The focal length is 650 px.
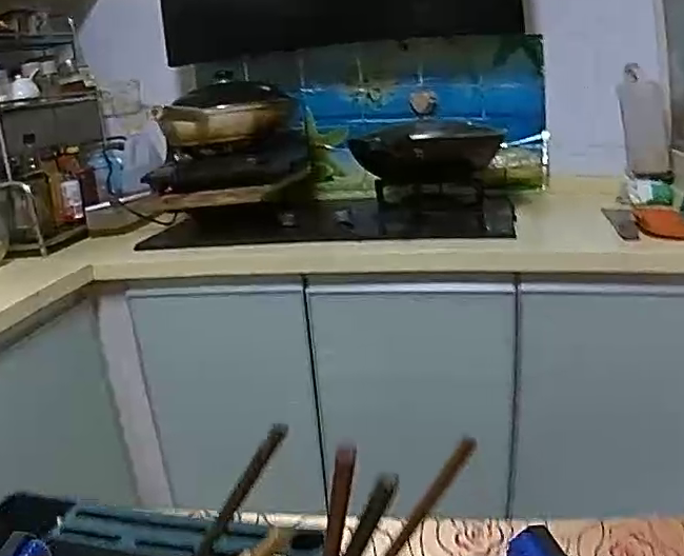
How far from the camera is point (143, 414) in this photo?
129.6 centimetres

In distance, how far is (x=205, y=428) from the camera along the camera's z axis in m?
1.27

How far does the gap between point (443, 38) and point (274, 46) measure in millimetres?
398

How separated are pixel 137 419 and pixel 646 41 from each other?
145.7cm

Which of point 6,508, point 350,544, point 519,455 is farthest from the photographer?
point 519,455

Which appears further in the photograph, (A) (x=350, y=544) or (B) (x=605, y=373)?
(B) (x=605, y=373)

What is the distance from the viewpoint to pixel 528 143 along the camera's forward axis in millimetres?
1499

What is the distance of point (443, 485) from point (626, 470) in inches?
38.96

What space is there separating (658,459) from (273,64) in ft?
4.11

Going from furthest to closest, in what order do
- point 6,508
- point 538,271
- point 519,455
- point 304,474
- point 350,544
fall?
point 304,474, point 519,455, point 538,271, point 6,508, point 350,544

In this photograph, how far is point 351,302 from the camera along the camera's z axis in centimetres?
111.6

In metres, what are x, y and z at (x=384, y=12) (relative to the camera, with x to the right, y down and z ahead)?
(0.104, -0.599, 1.371)

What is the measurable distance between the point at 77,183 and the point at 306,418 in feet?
2.72

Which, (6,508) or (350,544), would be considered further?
(6,508)

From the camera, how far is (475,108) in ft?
4.94

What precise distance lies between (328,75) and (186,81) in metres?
0.38

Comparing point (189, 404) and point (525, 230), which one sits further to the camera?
point (189, 404)

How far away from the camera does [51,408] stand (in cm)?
108.3

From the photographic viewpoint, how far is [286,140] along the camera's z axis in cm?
141.5

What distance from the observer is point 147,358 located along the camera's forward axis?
1.25 meters

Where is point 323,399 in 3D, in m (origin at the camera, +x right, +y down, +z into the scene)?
(-0.033, 0.224, 1.187)

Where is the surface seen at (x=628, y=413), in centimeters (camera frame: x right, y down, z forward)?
(51.3, 22.3, 105.3)

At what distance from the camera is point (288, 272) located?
1.13 meters
